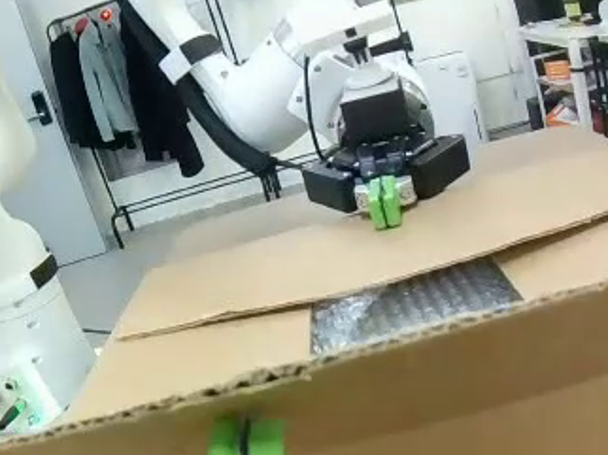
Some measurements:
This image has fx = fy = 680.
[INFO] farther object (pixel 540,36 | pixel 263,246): pixel 540,36
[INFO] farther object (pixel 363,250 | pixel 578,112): pixel 578,112
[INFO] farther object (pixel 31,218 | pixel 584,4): pixel 31,218
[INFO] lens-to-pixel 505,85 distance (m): 4.21
